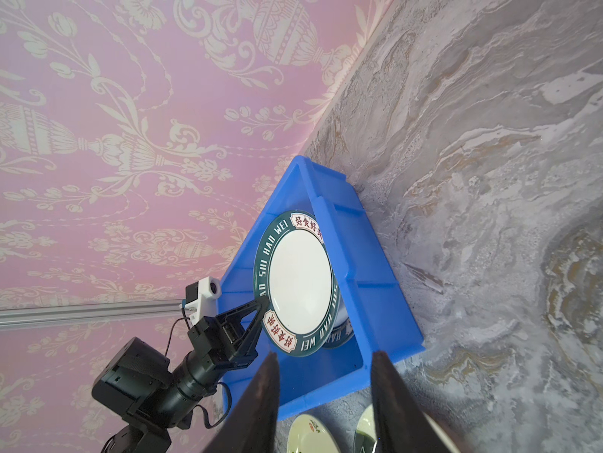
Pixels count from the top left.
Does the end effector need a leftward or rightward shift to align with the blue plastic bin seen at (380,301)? Right.
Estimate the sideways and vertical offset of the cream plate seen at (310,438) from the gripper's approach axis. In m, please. 0.017 m left, 0.359 m down.
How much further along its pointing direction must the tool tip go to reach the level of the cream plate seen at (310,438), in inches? 5.6 in.
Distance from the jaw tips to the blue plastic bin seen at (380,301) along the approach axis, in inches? 5.1 in.
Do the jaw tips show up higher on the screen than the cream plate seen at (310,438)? Yes.
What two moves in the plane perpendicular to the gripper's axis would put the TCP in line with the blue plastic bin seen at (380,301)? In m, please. 0.059 m right, 0.092 m down.
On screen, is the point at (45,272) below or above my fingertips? Above.
